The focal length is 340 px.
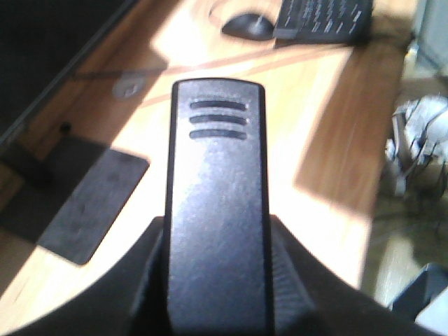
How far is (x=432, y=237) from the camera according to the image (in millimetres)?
1125

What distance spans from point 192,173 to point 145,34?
2.285ft

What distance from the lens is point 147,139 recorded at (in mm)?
552

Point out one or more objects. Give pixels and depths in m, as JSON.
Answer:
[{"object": "black mouse", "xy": [246, 26], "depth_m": 0.620}, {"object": "stapler", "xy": [218, 175], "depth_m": 0.097}, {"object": "dark slab", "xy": [323, 17], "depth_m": 0.560}]

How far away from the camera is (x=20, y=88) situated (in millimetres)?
376

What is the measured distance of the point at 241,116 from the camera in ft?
0.344

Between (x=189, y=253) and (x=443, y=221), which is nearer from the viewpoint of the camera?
(x=189, y=253)

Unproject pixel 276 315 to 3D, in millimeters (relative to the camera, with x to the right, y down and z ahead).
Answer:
(11, 29, 64)

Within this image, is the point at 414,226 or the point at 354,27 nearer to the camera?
the point at 354,27

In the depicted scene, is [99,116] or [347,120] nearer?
[347,120]

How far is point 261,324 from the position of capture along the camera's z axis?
6.1 cm

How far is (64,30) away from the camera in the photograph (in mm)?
408

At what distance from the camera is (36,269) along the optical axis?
0.466m

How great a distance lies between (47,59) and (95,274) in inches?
10.39

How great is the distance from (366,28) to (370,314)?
562 millimetres

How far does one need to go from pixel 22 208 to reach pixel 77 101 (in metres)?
0.230

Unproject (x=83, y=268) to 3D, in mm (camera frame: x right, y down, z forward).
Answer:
(-165, 145, 447)

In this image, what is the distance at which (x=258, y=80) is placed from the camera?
1.833 ft
